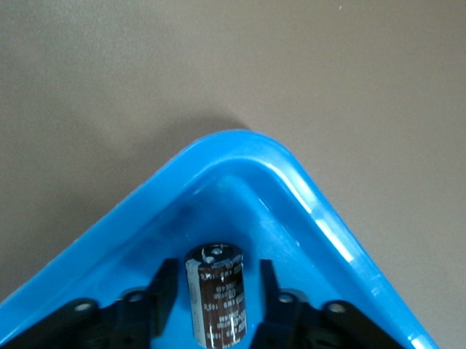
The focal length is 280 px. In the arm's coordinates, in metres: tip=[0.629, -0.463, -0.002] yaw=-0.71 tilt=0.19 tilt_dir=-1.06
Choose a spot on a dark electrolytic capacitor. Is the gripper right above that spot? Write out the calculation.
Dark electrolytic capacitor: pixel (217, 294)
Going straight down, the gripper lands at: (217, 284)
Offset right in the picture ≈ -0.003 m
Offset up in the picture ≈ 0.011 m, ignoring height (the point only appears below the landing spot because of the viewpoint)
Picture right, in the arm's axes = (cos(yaw), sin(yaw)) = (cos(-0.71), sin(-0.71)) = (0.758, -0.652)
Picture up, in the arm's axes = (-sin(yaw), cos(yaw)) = (0.652, 0.758)
Move = offset right × picture right + offset up × picture up = -0.003 × (0.758, -0.652) + 0.011 × (0.652, 0.758) = (0.005, 0.010) m
Goal = tip + move = (0.629, -0.463) + (0.005, 0.010) = (0.634, -0.453) m
Distance to move = √(0.005² + 0.010²) = 0.011 m
Lined up (within 0.02 m)? 0.011 < 0.02, so yes
